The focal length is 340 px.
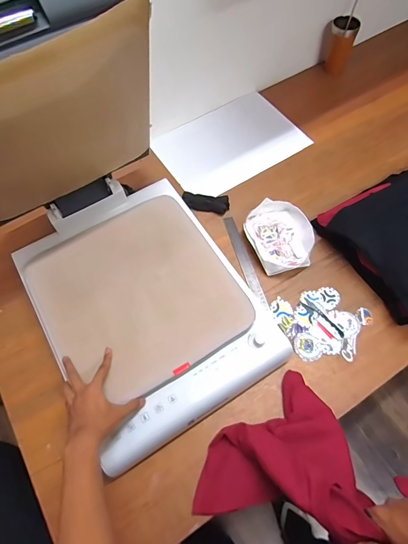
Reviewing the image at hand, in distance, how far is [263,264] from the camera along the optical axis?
832 millimetres

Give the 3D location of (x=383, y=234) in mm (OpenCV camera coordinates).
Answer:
(426, -89, 814)

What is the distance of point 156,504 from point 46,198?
65.6cm

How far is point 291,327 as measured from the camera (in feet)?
2.600

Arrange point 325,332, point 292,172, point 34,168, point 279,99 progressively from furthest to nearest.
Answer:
point 279,99 → point 292,172 → point 325,332 → point 34,168

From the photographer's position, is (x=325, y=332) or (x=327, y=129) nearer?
(x=325, y=332)

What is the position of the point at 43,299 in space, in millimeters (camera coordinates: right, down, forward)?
(-343, 58, 732)

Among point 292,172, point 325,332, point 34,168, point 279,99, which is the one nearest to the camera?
point 34,168

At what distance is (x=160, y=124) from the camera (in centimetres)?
114.3

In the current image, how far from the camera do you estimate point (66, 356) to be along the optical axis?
0.673m

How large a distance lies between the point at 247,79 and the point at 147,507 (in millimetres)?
1213

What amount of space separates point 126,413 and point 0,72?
55.0cm

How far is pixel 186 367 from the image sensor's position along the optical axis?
0.665 metres

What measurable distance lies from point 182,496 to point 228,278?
0.433 m

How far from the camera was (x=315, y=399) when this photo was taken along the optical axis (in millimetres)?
702

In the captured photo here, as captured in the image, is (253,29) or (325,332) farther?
(253,29)

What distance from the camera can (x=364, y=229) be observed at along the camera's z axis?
786 millimetres

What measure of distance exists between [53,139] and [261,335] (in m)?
0.550

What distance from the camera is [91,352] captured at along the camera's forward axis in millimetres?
686

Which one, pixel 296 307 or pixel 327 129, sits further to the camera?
pixel 327 129

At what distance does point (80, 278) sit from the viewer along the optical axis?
0.749m

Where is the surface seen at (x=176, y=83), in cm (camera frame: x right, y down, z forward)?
(-8.6, -59.6, 108.7)

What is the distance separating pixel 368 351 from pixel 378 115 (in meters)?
0.785
